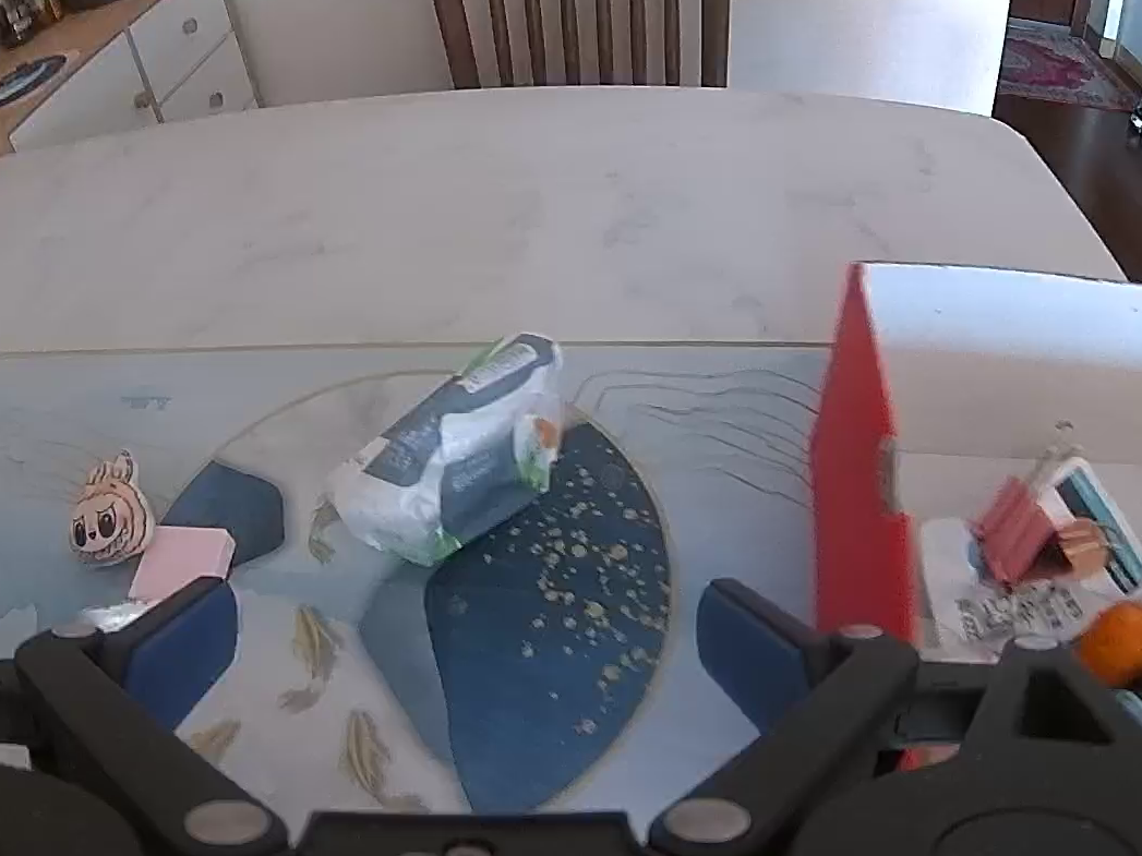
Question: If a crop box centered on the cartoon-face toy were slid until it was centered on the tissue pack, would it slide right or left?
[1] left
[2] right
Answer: 2

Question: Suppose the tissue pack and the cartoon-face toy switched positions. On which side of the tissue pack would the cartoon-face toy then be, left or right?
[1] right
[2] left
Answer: 1

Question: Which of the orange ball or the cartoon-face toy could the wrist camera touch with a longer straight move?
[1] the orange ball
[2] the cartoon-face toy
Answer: 2

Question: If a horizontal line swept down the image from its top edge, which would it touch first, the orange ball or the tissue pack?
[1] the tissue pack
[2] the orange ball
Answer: 1

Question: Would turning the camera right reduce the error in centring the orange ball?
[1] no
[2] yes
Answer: 2

